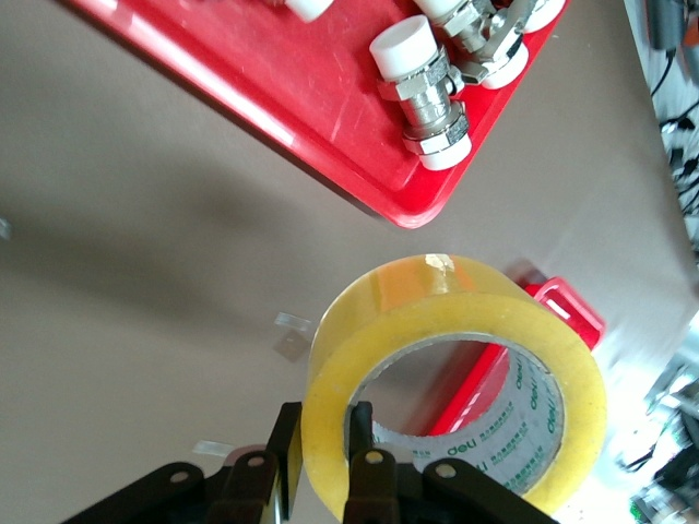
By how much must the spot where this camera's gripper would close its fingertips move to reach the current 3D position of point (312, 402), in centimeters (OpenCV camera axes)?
(-0.3, -1.7, -2.3)

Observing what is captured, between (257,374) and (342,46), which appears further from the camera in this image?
(257,374)

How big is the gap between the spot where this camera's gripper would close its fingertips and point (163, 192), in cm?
18.2

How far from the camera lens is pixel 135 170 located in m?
0.249

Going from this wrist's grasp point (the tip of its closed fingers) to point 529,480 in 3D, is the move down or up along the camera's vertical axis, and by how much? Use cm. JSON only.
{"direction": "down", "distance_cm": 2.2}

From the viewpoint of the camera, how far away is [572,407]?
0.487 feet

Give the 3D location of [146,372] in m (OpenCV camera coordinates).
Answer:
(-0.149, 0.077, 0.305)

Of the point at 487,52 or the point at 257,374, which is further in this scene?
the point at 257,374

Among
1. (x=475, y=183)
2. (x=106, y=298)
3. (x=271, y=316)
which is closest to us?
(x=106, y=298)

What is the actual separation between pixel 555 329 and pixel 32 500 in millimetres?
362

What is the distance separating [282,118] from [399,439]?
193 millimetres

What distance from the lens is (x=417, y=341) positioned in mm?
137

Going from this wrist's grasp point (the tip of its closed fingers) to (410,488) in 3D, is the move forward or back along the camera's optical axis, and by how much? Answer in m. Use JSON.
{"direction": "back", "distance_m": 0.053}

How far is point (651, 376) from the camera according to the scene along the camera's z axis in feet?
3.452

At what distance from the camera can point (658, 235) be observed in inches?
28.38

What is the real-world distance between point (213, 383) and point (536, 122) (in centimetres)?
39.7

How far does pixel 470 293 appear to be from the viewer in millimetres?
132

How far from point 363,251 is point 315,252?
0.158ft

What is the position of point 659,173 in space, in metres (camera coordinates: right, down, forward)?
(0.462, -0.141, 0.632)

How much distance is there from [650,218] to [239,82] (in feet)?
2.285

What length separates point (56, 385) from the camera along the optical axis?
0.897ft

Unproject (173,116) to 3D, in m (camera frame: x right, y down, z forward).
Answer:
(-0.106, -0.089, 0.249)

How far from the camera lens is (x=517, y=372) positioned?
193 mm

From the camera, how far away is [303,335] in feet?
1.216

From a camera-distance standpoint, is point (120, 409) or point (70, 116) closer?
point (70, 116)

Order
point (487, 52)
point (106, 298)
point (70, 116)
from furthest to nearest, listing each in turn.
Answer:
point (487, 52) > point (106, 298) > point (70, 116)

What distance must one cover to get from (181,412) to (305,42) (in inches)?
11.33
